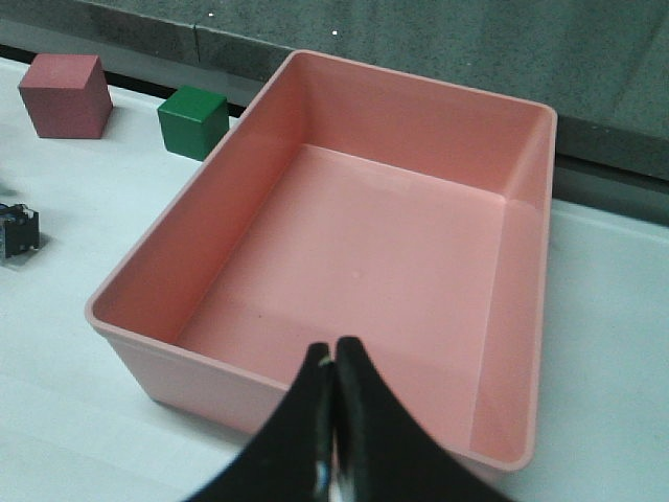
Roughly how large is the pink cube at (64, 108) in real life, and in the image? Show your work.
True size ≈ 8.1 cm
Opposite edges: (64, 137), (66, 55)
Size in pixels = sqrt((66 - 64)^2 + (137 - 55)^2) = 82 px
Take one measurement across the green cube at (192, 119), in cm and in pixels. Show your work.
True size ≈ 6.6 cm
Opposite edges: (183, 154), (201, 90)
Size in pixels = sqrt((201 - 183)^2 + (154 - 90)^2) = 66 px
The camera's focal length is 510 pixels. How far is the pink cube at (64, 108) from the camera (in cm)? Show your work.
Distance from the camera = focal length * true size / size in pixels = 510 * 8.1 / 82 = 50.4 cm
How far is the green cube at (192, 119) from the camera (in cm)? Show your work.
Distance from the camera = focal length * true size / size in pixels = 510 * 6.6 / 66 = 51.0 cm
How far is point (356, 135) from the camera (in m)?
0.520
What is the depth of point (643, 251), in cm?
48.2
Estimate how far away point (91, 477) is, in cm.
31.6
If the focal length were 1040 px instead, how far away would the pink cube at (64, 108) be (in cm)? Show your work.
Distance from the camera = focal length * true size / size in pixels = 1040 * 8.1 / 82 = 102.7 cm
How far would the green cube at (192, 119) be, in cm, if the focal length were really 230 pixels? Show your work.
Distance from the camera = focal length * true size / size in pixels = 230 * 6.6 / 66 = 23.0 cm
